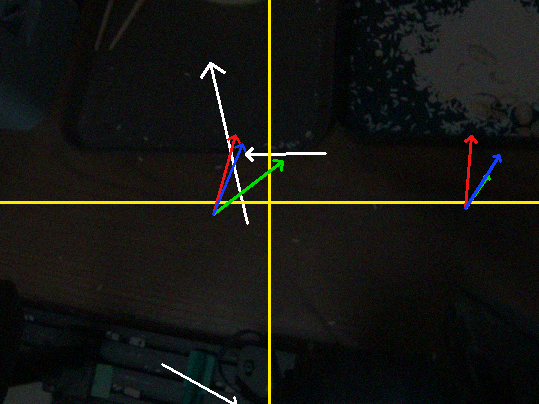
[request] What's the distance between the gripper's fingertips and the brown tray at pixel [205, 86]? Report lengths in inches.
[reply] It's 15 inches.
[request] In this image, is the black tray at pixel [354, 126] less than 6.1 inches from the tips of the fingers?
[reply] No.
